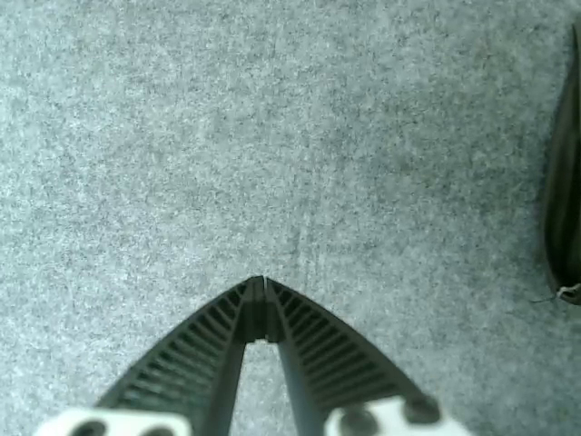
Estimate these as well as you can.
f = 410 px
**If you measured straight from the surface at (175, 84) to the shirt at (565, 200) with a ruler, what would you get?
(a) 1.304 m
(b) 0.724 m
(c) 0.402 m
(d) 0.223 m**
(d) 0.223 m

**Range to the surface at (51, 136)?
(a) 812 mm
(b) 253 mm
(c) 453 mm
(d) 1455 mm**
(b) 253 mm

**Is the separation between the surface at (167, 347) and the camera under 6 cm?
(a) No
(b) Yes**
(a) No

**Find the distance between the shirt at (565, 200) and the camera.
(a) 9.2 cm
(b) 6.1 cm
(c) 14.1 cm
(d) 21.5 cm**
(d) 21.5 cm

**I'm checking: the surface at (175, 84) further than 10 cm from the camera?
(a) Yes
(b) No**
(a) Yes

